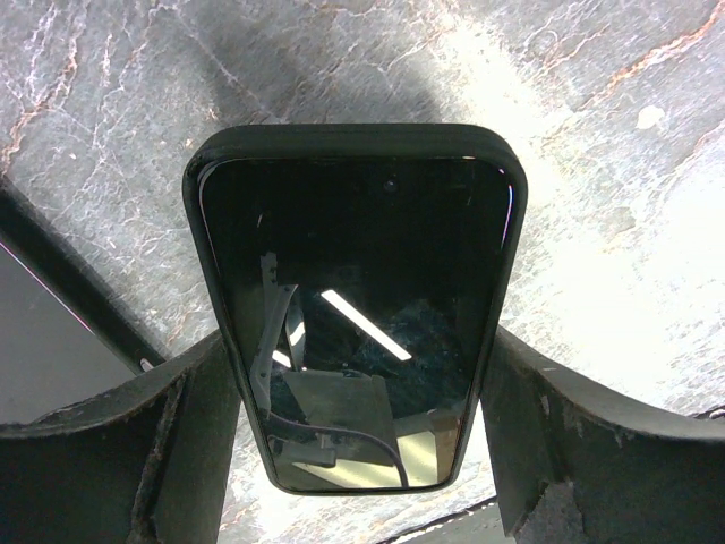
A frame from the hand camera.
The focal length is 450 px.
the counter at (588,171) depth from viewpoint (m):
0.139
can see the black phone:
Yep.
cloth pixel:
No cloth in this image.
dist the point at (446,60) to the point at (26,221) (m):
0.133
